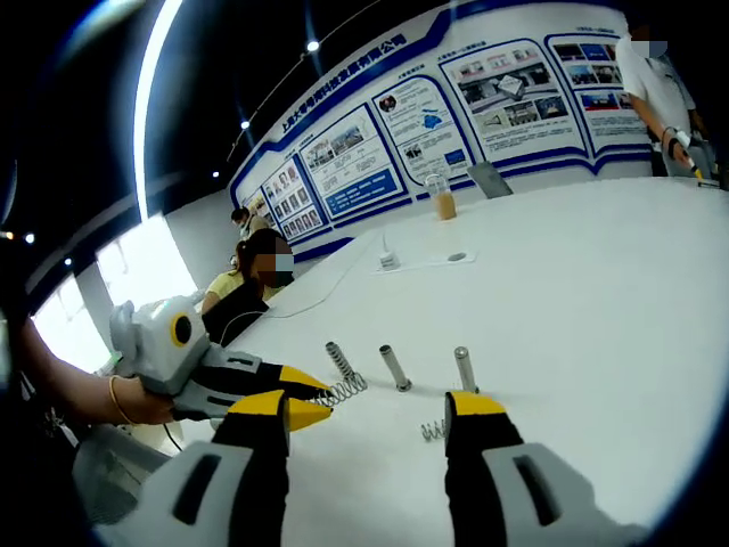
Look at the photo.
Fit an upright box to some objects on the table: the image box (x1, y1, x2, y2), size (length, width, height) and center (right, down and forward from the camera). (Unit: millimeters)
1. metal cylindrical pin: [379, 345, 412, 392], [16, 7, 56], [32, 97, 226] mm

